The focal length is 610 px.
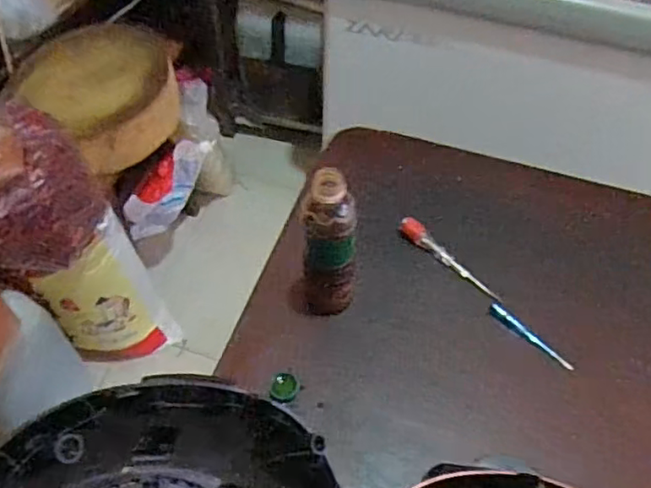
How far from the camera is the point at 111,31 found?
182.5 centimetres

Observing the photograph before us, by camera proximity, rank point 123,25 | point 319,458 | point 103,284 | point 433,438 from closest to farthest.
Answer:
1. point 319,458
2. point 433,438
3. point 103,284
4. point 123,25

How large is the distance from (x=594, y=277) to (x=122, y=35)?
1542mm

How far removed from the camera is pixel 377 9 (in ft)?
4.19

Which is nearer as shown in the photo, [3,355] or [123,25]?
[3,355]

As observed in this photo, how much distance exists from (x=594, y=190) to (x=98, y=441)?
0.80 meters

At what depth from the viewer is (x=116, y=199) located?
1.40 metres

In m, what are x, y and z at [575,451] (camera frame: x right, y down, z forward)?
(0.278, 0.231, 0.679)

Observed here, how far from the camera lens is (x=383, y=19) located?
4.209 feet

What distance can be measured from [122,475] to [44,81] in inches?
53.75

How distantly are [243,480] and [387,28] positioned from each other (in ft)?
3.54

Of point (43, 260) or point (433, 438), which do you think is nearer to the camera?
point (433, 438)

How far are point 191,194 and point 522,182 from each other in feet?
3.69

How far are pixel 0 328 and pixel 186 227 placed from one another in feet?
2.68

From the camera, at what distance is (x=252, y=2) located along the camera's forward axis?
181.4 centimetres

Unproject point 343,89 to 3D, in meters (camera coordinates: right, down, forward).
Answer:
(0.040, -0.351, 1.386)

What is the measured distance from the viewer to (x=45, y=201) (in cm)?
108.8

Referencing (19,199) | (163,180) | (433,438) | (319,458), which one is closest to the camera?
(319,458)

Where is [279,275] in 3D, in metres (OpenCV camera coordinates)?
(-0.057, 0.039, 0.760)

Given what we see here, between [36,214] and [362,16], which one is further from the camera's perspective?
[362,16]

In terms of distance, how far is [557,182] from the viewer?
3.043ft

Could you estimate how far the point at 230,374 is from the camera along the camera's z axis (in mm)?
713

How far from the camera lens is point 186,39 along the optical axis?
2.04 m
